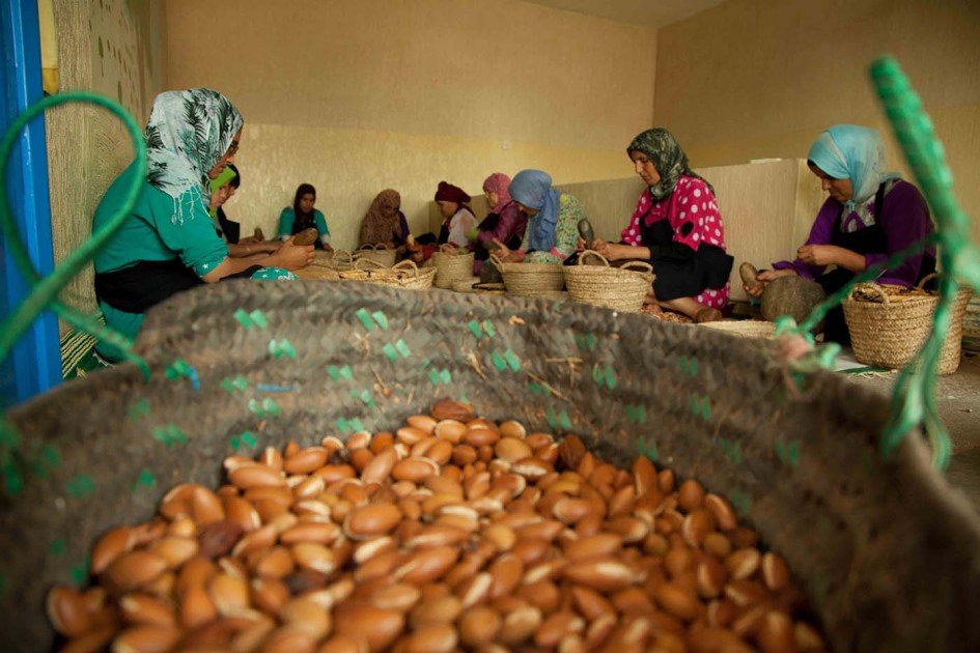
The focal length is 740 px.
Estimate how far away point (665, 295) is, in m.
3.05
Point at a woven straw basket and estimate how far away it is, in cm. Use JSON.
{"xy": [900, 325], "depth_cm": 219.1}
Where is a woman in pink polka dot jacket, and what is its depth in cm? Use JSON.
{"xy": [675, 231], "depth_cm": 316.1}
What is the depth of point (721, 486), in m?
1.08
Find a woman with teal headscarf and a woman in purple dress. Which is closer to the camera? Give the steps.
Woman with teal headscarf: at (173, 213), depth ~ 190.1 cm
Woman in purple dress: at (857, 220), depth ~ 261.6 cm
Depths: 190.1 < 261.6
Closer: woman with teal headscarf
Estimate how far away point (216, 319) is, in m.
1.14
